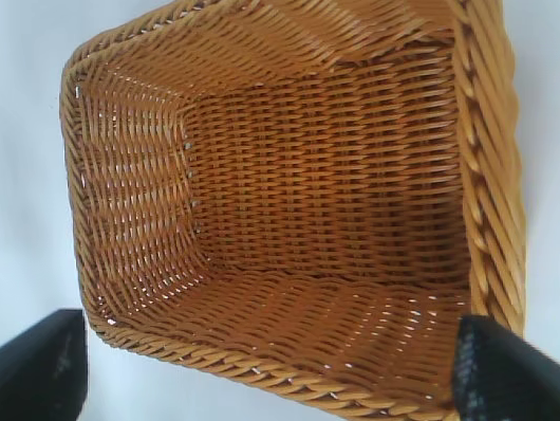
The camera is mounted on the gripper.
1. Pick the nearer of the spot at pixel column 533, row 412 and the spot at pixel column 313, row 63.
the spot at pixel column 533, row 412
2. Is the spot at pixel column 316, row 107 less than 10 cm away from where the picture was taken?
no
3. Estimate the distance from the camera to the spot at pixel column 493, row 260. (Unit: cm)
around 16 cm
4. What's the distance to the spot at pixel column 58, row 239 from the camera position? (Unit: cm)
around 52 cm
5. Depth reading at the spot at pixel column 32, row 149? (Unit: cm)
around 54 cm
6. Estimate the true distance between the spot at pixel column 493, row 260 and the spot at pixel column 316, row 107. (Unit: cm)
around 17 cm
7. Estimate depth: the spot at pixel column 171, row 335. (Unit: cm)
around 30 cm
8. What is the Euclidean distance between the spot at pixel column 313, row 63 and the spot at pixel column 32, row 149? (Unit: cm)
around 36 cm
